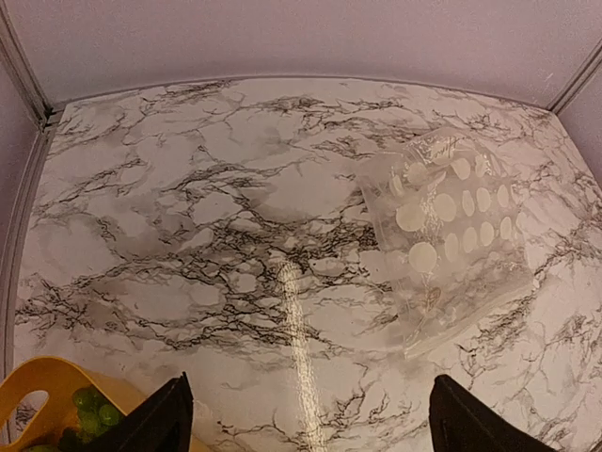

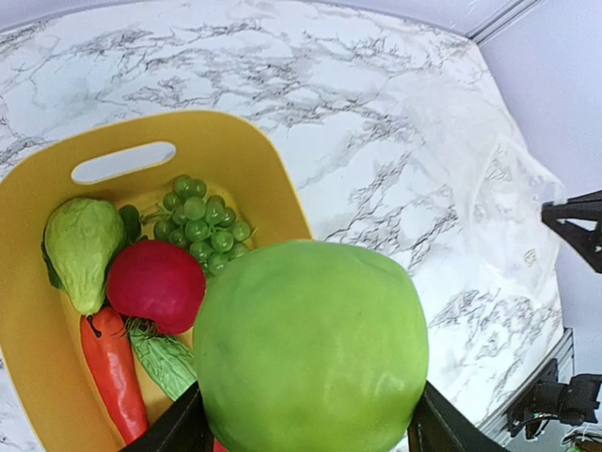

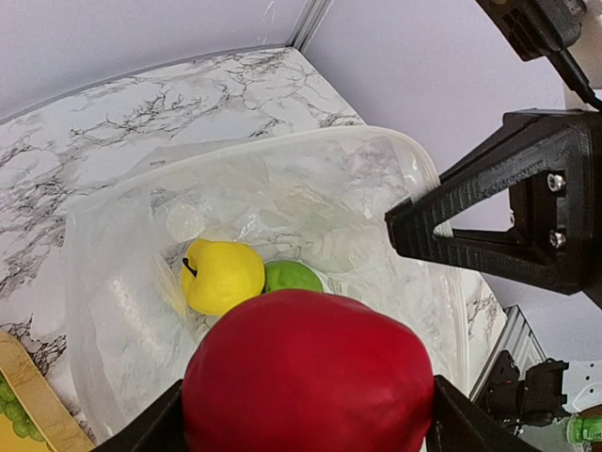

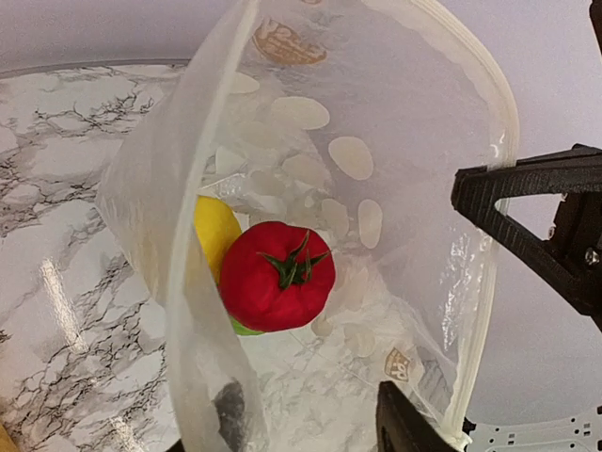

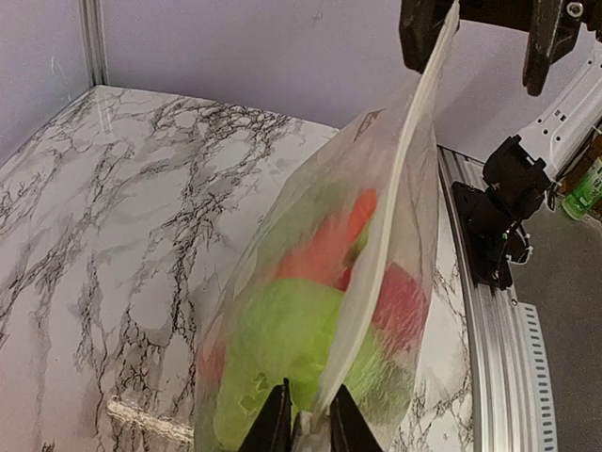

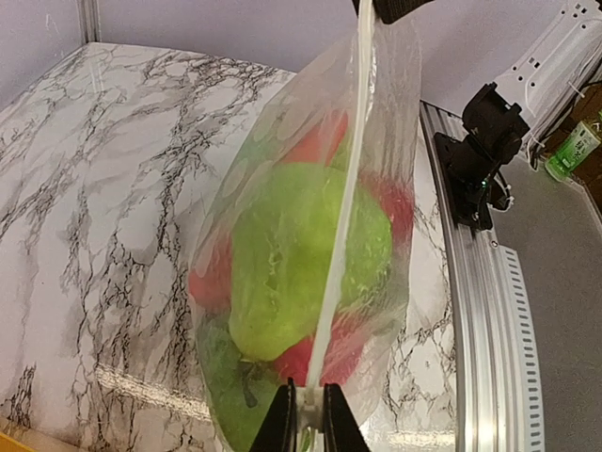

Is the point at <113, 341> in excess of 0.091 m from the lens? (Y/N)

Y

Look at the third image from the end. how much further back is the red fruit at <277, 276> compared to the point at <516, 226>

My estimate is 0.098 m.

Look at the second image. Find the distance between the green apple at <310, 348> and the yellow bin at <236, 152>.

Best guess: 0.192 m.

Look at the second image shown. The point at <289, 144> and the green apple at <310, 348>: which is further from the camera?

The point at <289, 144> is further away.

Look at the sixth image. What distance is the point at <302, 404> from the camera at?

0.085 m, roughly.

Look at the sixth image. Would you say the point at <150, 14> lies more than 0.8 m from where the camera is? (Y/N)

N

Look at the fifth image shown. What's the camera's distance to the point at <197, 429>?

Somewhere near 0.213 m.

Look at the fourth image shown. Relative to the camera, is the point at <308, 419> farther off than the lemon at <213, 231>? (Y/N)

Y

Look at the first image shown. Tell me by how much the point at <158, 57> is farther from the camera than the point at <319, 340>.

My estimate is 0.113 m.

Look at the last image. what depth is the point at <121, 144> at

0.341 m.

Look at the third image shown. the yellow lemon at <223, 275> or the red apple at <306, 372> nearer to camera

Looks like the red apple.

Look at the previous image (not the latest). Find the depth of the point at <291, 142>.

0.483 m or so.

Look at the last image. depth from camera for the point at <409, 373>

Roughly 0.264 m.

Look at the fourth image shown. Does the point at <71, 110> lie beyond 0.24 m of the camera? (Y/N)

Y

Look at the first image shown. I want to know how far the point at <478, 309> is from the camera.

It's roughly 0.351 m from the lens.

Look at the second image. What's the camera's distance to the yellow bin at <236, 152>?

Maybe 0.232 m.

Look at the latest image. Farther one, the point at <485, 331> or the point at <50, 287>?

That's the point at <485, 331>.

